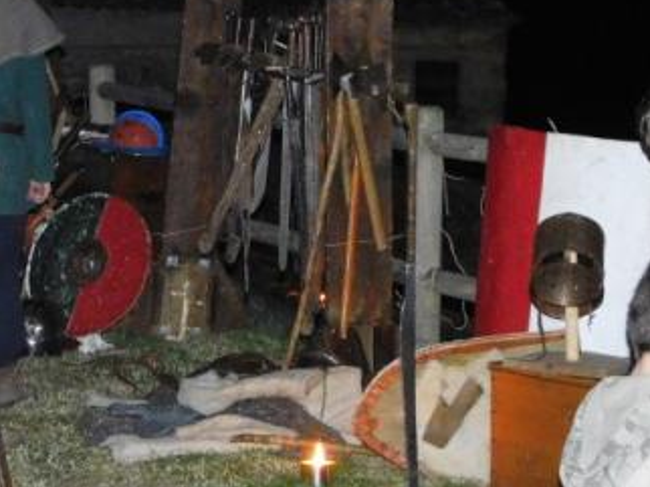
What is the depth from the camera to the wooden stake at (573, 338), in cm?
527.3
